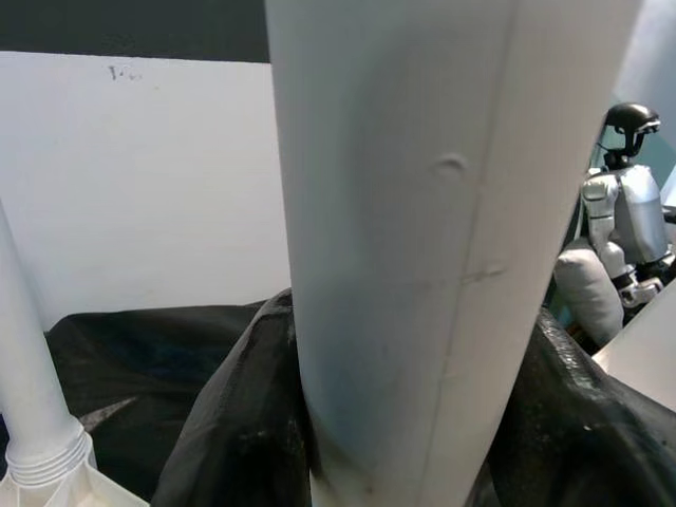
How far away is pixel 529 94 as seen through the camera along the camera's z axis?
0.05 metres

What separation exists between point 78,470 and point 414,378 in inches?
17.19

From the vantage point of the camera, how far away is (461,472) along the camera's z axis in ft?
0.21

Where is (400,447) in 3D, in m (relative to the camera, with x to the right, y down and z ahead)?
(0.008, 0.027, 0.059)

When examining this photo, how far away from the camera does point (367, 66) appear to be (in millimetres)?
46

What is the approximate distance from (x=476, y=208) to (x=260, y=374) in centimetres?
3.7

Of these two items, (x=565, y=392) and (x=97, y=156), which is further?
(x=97, y=156)

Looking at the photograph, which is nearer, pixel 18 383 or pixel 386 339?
pixel 386 339

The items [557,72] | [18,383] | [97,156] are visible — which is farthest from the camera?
[97,156]

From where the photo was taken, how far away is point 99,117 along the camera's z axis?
45.9cm

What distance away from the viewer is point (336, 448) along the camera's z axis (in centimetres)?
6.4

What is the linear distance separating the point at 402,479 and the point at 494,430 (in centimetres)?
1.6

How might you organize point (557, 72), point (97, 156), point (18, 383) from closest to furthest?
point (557, 72) → point (18, 383) → point (97, 156)

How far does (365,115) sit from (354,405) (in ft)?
0.12

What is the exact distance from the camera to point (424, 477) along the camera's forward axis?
0.06 metres

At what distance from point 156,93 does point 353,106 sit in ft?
1.66

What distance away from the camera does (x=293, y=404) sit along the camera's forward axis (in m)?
0.06

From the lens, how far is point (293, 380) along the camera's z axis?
62 millimetres

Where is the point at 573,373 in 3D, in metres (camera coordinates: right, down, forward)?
(0.032, 0.017, 0.059)

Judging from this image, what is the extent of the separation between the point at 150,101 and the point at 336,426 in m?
0.51

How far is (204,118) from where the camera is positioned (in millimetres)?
510

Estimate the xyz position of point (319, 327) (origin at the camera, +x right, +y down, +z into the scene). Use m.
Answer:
(-0.003, 0.010, 0.056)
